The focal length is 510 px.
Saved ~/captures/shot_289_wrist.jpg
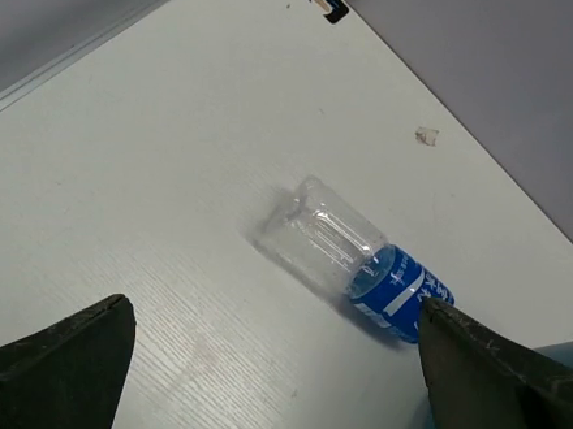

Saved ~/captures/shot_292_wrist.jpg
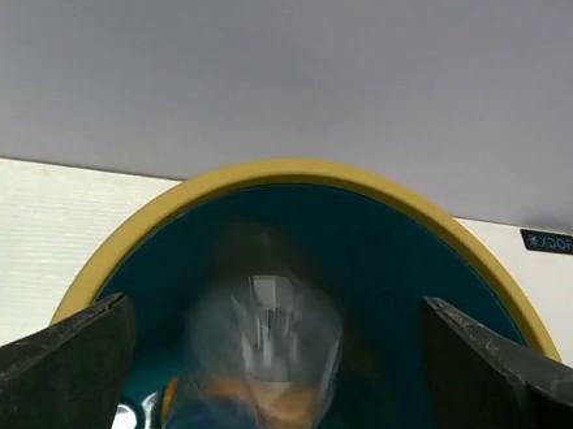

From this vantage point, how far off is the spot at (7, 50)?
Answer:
about 38 cm
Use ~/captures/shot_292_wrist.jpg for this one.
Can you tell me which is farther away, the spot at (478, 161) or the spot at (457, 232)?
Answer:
the spot at (478, 161)
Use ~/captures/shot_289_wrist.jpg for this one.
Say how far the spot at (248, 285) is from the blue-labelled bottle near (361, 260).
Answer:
about 11 cm
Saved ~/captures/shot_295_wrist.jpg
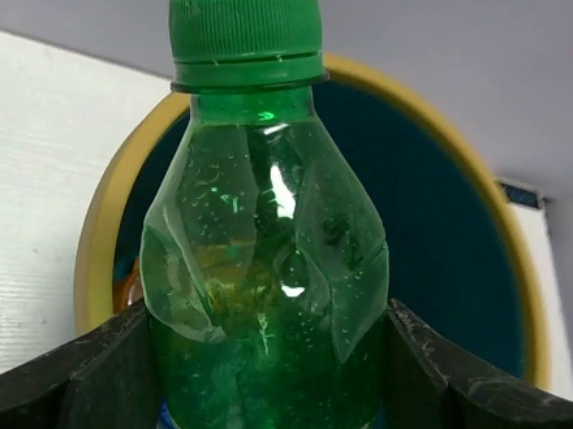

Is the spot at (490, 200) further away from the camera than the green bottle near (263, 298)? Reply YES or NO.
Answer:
YES
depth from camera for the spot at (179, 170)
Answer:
about 12 cm
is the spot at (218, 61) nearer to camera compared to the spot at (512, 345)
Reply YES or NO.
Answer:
YES
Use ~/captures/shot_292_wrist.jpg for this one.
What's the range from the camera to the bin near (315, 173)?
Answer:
about 25 cm
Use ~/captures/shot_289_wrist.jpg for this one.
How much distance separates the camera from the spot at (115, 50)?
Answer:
about 45 cm
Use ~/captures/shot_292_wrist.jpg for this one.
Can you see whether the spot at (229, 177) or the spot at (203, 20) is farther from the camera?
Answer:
the spot at (203, 20)
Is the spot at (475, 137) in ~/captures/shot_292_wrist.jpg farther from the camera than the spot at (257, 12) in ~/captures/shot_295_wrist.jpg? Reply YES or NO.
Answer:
YES
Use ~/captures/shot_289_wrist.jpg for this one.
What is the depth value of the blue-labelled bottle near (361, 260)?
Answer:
about 47 cm
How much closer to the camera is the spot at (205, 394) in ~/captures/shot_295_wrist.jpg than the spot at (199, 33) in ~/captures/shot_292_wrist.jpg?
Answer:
27 cm
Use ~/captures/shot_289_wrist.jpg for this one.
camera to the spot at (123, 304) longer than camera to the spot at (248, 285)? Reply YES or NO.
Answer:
NO
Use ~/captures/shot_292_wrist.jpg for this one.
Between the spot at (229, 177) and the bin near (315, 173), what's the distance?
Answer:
about 4 cm
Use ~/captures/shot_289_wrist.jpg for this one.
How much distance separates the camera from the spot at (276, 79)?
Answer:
about 50 cm
